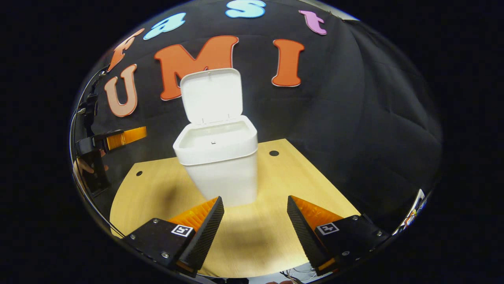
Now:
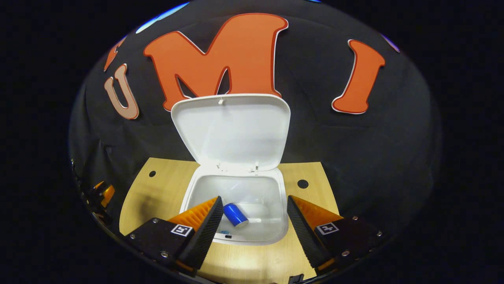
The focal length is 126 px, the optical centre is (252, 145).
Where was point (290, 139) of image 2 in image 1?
hidden
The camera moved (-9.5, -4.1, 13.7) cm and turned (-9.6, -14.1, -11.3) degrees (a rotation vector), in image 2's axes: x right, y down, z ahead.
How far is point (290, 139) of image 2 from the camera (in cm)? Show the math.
In image 1: hidden, so can't triangulate
Depth ≈ 43.8 cm
